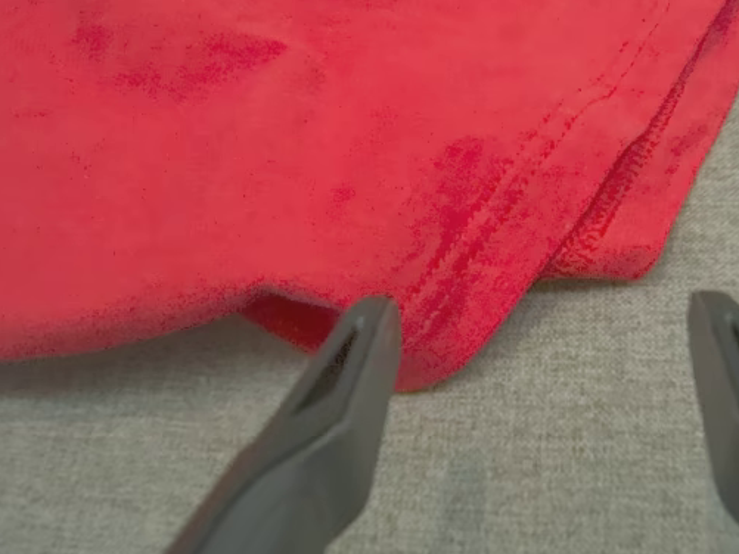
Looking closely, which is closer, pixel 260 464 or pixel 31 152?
pixel 260 464

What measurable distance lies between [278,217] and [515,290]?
0.048 m

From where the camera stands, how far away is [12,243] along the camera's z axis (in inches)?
6.45

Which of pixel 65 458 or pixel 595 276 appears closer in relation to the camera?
pixel 595 276

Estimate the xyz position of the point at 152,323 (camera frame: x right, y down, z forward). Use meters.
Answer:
(-0.039, 0.009, 0.145)

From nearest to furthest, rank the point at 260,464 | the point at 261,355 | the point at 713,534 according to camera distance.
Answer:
the point at 260,464 < the point at 713,534 < the point at 261,355

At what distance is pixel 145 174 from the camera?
16.6cm

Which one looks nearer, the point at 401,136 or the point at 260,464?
the point at 260,464

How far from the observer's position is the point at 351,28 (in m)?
0.182

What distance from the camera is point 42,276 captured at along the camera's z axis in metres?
0.157

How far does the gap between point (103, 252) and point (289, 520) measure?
0.311 feet

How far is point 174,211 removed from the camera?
15.5cm

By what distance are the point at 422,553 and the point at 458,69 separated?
4.08 inches

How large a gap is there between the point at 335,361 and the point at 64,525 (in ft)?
0.291

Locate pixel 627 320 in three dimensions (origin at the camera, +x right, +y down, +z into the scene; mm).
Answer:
(50, 9, 138)

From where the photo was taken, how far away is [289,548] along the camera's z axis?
7.4cm

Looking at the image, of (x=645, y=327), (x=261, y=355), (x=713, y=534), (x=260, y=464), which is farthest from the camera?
(x=261, y=355)

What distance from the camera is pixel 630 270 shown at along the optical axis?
0.452 feet

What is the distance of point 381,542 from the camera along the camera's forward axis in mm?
133

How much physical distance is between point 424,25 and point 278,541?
0.140 m

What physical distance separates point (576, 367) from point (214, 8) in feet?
0.397

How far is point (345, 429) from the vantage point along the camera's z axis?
0.282 feet

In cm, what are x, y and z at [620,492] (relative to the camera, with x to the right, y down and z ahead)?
(4.4, 3.8, 12.3)
